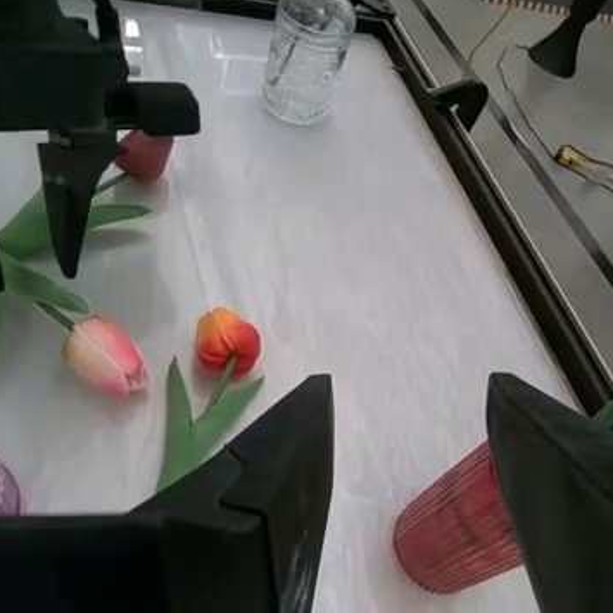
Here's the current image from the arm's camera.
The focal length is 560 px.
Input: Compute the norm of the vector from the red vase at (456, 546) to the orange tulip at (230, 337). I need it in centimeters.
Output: 16.0
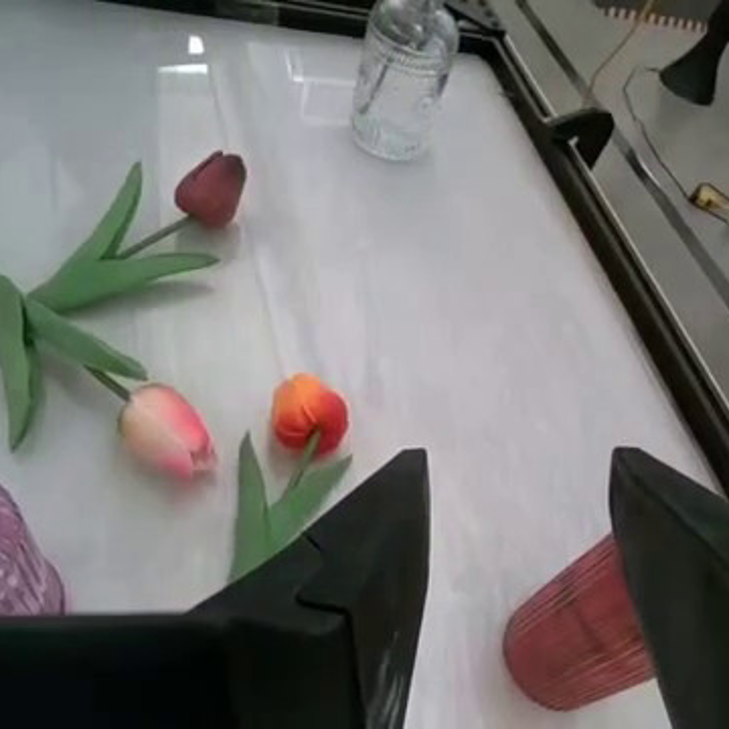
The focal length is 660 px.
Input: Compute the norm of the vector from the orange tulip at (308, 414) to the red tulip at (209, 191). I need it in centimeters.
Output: 15.4
